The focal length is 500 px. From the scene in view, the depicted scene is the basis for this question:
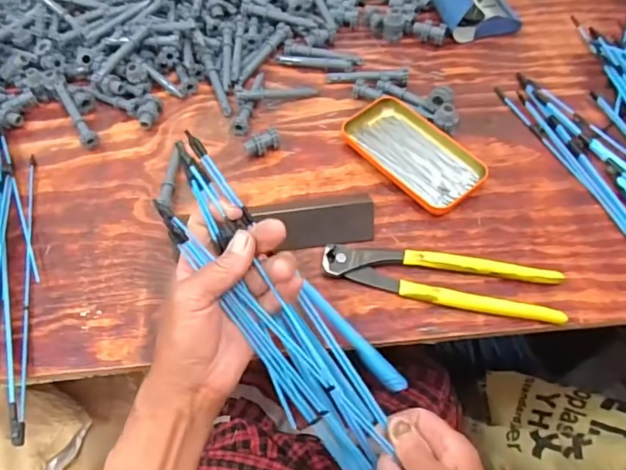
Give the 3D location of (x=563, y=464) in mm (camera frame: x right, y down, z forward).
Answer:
(311, 286, 650)

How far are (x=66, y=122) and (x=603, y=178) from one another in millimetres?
602

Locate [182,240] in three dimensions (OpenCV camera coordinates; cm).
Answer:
(-9.1, 0.4, 34.0)

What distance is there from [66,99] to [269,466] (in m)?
0.479

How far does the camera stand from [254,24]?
0.627 metres

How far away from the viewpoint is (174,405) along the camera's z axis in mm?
329

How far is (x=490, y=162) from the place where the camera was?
1.752 feet

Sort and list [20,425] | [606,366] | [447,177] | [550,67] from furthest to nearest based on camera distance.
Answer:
[606,366] → [550,67] → [447,177] → [20,425]

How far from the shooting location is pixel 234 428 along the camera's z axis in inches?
23.38

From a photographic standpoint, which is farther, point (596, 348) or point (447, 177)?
point (596, 348)

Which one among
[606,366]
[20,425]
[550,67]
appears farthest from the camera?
[606,366]

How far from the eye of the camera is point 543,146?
0.538 meters

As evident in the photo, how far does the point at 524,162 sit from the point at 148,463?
1.461 ft

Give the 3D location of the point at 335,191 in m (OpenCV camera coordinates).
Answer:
(0.022, -0.044, 0.514)

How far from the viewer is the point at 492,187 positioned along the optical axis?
513 millimetres

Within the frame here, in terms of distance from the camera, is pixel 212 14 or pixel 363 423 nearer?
pixel 363 423

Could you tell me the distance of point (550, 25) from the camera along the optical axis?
648mm

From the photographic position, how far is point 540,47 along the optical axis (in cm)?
63.1

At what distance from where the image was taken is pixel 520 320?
0.439 metres

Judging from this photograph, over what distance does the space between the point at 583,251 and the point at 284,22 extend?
16.90 inches

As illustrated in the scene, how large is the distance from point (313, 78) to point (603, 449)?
546 mm

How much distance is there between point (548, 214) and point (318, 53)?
322 millimetres
